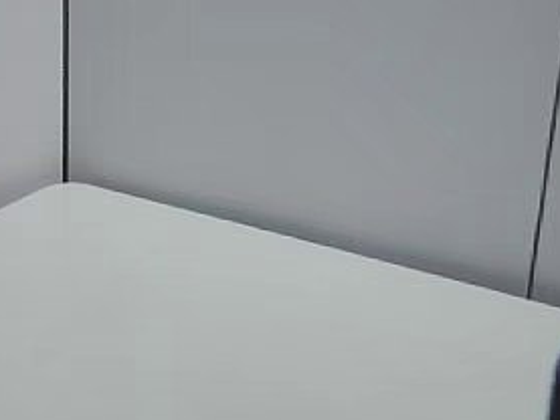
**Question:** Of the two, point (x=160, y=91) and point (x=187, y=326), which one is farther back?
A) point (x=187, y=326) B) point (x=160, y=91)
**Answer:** B)

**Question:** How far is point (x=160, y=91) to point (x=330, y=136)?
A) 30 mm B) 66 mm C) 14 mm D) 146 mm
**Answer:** D)

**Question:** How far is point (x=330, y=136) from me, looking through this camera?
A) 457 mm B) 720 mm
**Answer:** B)

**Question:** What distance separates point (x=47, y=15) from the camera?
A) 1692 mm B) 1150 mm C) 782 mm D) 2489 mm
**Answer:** C)

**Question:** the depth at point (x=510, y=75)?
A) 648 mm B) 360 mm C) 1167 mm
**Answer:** A)

